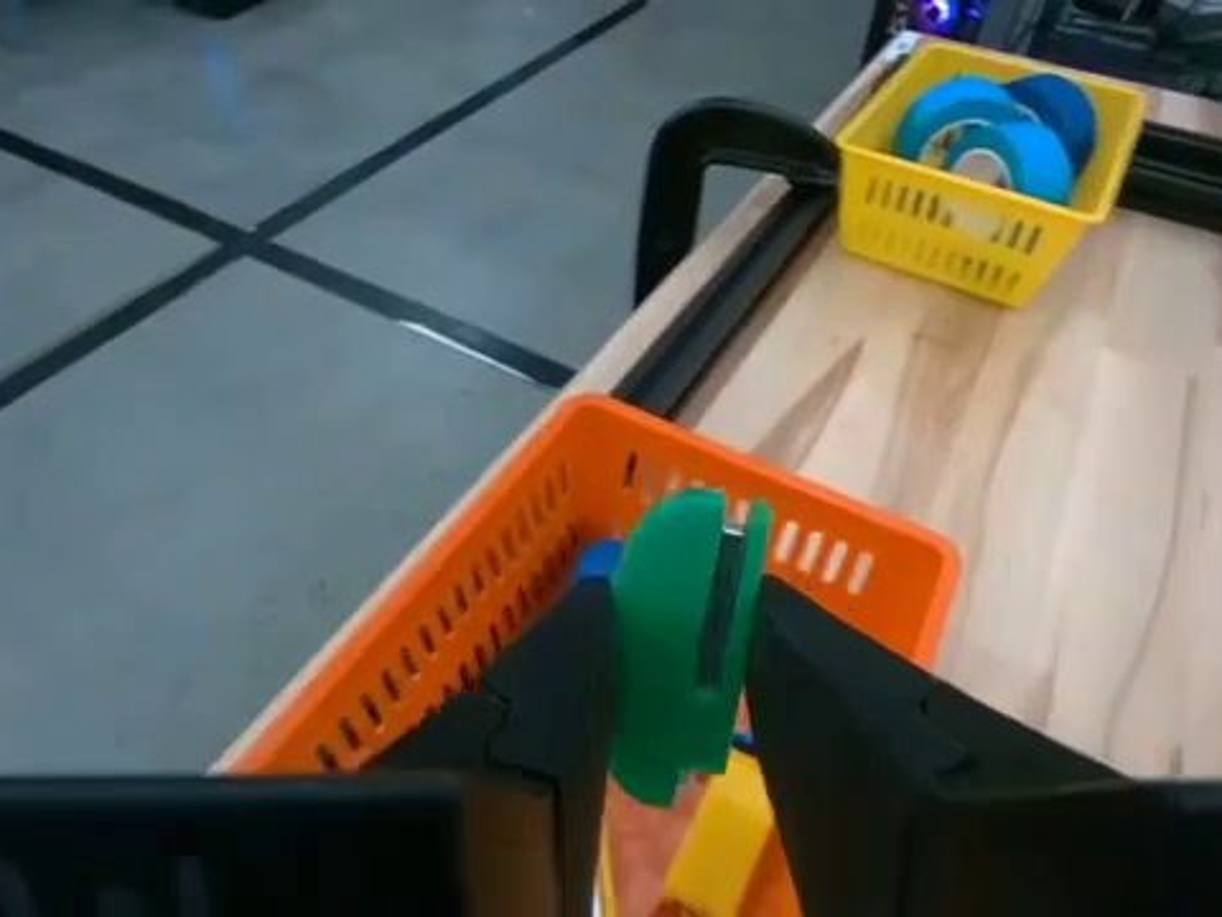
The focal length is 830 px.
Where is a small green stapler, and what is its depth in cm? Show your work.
Position in the image: (681, 599)
Endpoints: (650, 804), (700, 487)
Size in the image = √((700 - 650)² + (804 - 487)²) = 321 px
Physical size ≈ 4.3 cm
Depth = focal length · physical size / size in the image = 830 · 4.3 / 321 = 11.1 cm
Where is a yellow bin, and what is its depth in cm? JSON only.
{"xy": [948, 243], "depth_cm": 36.5}
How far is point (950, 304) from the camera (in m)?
0.375
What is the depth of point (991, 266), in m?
0.362
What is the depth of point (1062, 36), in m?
2.367
